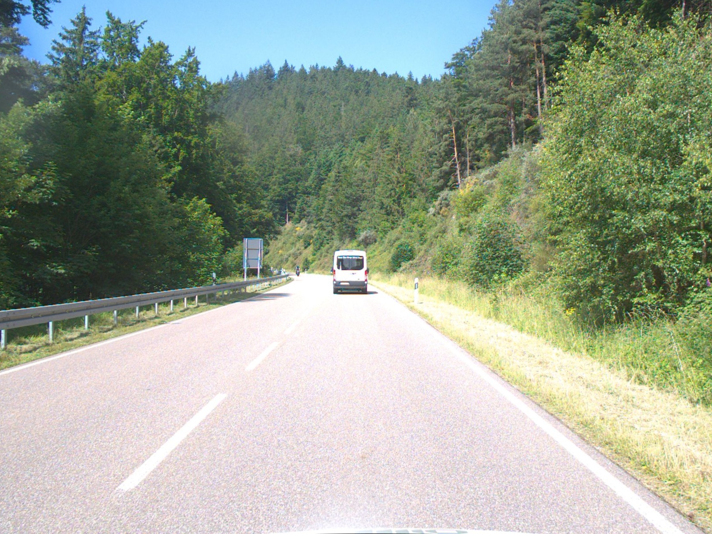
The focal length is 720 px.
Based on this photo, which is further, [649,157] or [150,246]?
[150,246]

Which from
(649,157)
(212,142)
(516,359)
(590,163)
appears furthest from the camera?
(212,142)

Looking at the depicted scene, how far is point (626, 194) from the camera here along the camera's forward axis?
13226 millimetres

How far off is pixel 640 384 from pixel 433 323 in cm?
1069

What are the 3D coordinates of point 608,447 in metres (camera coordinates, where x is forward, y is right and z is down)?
(6.35, 2.25, 1.53)

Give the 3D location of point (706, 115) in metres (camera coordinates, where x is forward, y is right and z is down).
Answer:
(12.47, 6.17, -2.55)

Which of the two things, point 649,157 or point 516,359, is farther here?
point 649,157

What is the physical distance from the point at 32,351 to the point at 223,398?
639 centimetres

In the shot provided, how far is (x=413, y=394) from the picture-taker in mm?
8780

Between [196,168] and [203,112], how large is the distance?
5453mm

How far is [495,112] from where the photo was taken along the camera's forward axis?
249 ft

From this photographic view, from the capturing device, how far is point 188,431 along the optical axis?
6716 mm

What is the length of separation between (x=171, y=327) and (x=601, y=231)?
11.0 metres

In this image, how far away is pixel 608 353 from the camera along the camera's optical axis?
12.4 meters

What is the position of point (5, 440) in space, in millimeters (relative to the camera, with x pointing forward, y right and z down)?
(6467, -3114, 1466)

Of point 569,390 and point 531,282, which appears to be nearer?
point 569,390

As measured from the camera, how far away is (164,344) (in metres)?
14.7

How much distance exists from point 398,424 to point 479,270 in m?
24.6

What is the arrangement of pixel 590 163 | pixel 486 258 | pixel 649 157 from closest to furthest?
pixel 590 163, pixel 649 157, pixel 486 258

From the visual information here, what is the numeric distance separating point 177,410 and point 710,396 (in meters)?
6.23

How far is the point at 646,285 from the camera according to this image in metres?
14.7

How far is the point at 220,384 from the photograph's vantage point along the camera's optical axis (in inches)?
373

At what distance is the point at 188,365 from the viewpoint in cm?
1143
